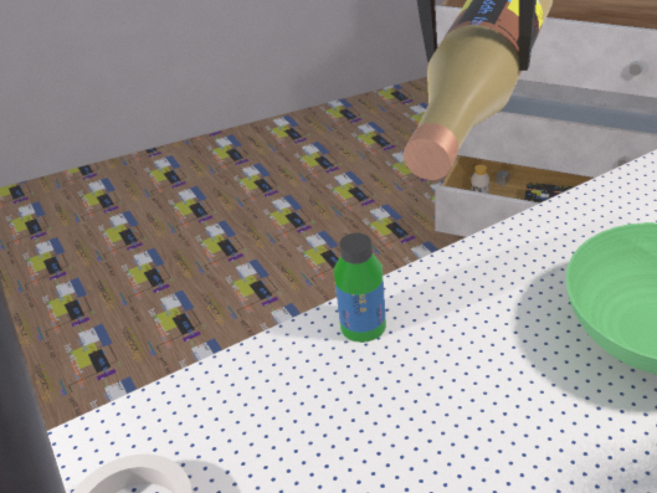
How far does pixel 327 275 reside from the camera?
218.1 cm

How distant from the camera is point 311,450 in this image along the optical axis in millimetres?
705

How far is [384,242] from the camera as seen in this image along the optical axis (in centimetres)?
226.4

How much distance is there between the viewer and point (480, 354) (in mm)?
769

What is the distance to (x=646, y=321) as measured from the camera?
775mm

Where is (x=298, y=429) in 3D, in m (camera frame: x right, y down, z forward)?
(-0.026, 0.164, 0.724)

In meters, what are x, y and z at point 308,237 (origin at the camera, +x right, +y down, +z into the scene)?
(-0.056, -0.025, 2.314)

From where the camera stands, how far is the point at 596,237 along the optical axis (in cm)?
79.1

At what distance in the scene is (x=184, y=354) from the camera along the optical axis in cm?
200.5

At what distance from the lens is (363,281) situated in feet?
2.456
